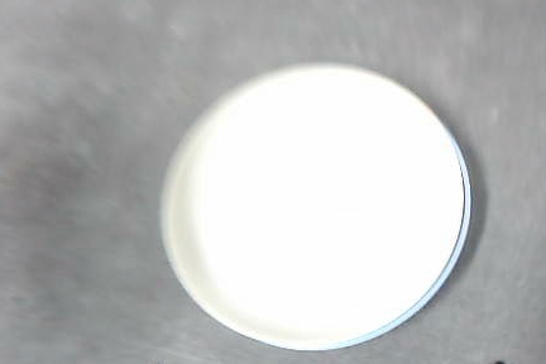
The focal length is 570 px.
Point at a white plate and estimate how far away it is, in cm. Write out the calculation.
Position in the image: (316, 196)
Edge pixels: (210, 313), (421, 101)
Size in the image = √((421 - 210)² + (313 - 101)²) = 299 px
Actual size ≈ 20.7 cm
Distance from the camera = focal length · actual size / size in the image = 570 · 20.7 / 299 = 39.5 cm
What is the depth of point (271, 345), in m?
0.388
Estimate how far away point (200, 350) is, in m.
0.397
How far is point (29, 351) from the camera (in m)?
0.426
